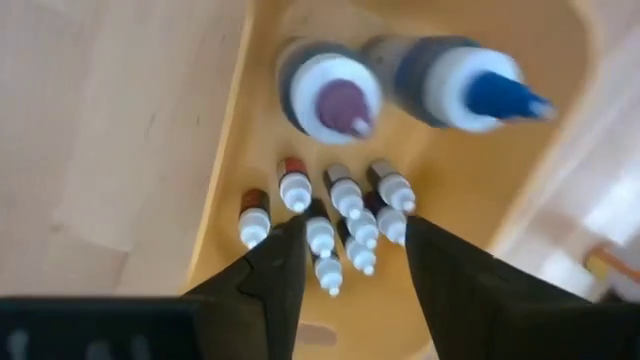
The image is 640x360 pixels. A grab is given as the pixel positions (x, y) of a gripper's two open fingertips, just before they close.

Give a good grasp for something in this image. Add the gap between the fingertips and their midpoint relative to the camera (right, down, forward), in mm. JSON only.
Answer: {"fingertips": [[275, 142], [373, 28]], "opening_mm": 59, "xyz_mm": [1, -36, 129]}

